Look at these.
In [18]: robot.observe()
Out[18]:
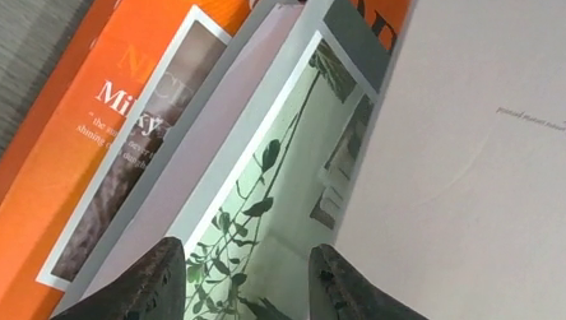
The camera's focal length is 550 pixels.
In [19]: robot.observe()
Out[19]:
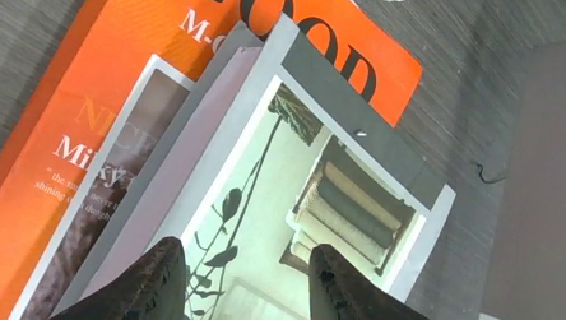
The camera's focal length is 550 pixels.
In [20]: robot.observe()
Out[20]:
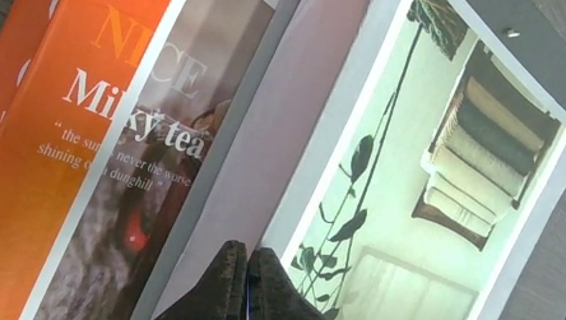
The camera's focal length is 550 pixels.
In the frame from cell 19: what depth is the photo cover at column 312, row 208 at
Maybe 258 millimeters.
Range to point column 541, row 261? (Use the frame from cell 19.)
About 349 millimeters.
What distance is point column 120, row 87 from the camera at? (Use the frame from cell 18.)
Maybe 226 millimeters.
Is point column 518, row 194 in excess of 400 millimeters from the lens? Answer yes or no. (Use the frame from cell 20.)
No
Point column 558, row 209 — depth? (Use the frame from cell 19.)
Around 345 millimeters.
